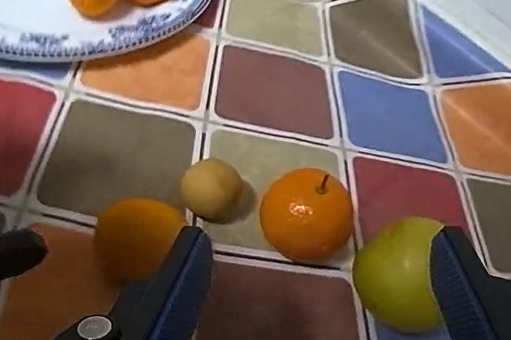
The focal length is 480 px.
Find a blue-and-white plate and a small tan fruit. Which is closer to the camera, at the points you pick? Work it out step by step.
Blue-and-white plate: pixel (20, 9), depth ≈ 25.2 cm
Small tan fruit: pixel (208, 183), depth ≈ 19.6 cm
Depths: 19.6 < 25.2
Closer to the camera: small tan fruit
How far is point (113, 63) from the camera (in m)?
0.252
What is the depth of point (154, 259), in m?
0.160
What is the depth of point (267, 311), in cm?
18.3
